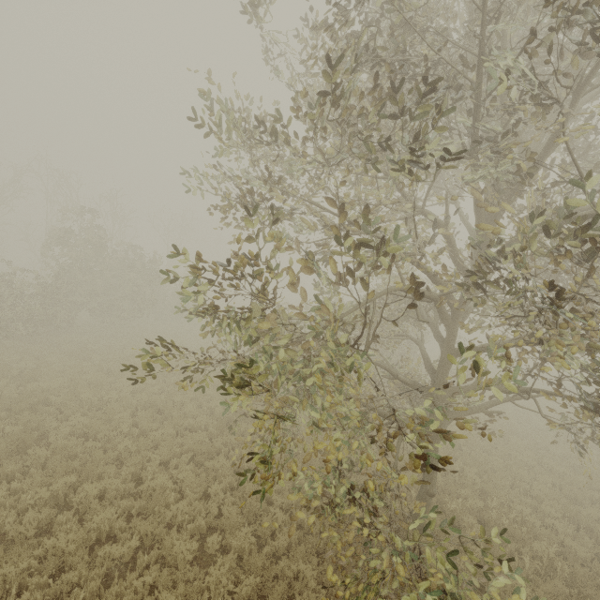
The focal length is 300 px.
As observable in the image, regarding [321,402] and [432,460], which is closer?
[321,402]

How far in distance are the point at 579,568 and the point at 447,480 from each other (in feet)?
12.2

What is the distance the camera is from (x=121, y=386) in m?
13.2

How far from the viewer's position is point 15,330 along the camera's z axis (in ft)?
51.0

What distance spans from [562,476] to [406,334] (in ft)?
34.1

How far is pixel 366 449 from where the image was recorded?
3.75 m

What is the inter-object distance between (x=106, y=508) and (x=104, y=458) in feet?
5.65

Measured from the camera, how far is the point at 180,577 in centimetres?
620

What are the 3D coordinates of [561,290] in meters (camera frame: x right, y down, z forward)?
(2.83, -0.11, 3.25)

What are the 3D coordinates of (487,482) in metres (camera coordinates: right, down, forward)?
(7.04, 6.83, 11.24)

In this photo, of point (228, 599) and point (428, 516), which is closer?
point (428, 516)

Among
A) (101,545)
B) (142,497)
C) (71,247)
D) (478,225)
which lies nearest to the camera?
(478,225)

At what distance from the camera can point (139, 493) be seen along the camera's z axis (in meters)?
8.23

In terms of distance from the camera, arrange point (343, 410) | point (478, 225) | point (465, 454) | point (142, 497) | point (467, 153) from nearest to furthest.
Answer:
point (478, 225) < point (343, 410) < point (467, 153) < point (142, 497) < point (465, 454)

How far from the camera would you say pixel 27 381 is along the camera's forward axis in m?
12.7

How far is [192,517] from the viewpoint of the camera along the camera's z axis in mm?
7582

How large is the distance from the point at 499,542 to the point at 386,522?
5.84 ft

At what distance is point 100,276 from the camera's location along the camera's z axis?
19.5 metres

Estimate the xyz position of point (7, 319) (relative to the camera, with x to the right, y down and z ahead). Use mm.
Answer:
(-15362, 1011, 15781)

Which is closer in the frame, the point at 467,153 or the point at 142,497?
the point at 467,153

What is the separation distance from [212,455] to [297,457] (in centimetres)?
305

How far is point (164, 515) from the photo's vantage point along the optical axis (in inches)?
290
